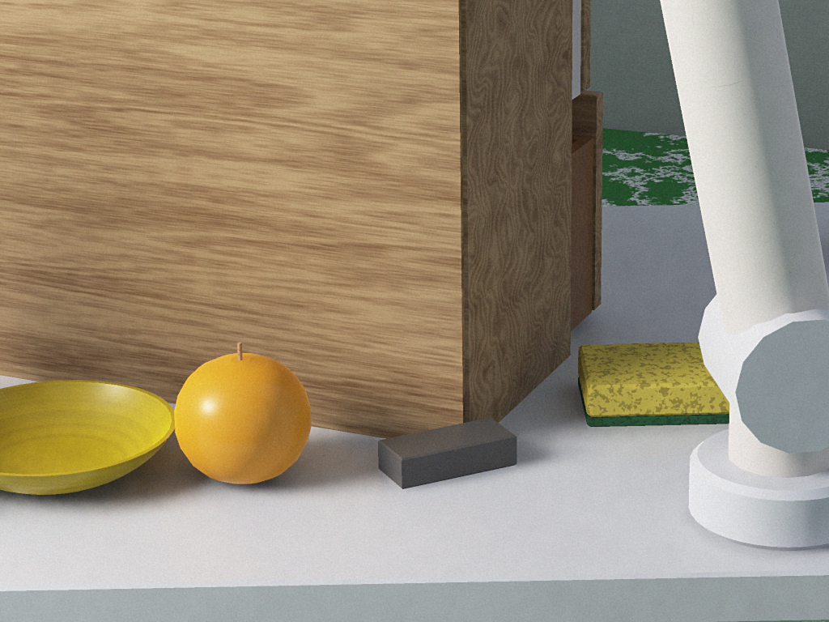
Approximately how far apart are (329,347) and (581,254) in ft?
0.750

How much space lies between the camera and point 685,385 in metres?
1.443

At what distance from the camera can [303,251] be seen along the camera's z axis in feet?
4.665

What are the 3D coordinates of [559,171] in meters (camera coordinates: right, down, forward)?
(0.089, -0.086, 1.500)

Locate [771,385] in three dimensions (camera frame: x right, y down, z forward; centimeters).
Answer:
(18.6, 3.8, 125.9)

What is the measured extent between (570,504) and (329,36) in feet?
0.971

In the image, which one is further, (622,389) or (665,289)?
(665,289)

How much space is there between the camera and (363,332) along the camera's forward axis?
1.423m

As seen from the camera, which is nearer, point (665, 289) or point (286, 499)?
point (286, 499)

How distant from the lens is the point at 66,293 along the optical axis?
1.504 meters

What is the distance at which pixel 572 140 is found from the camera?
1.578 metres

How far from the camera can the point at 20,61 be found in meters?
1.462

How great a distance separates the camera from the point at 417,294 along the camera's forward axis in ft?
4.590

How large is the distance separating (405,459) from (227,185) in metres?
0.200

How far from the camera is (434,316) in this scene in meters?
1.399

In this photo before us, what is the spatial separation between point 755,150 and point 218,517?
361 mm

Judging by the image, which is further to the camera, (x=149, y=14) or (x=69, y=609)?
(x=149, y=14)

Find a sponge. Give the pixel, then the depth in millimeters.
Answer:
[648,385], 1443 millimeters
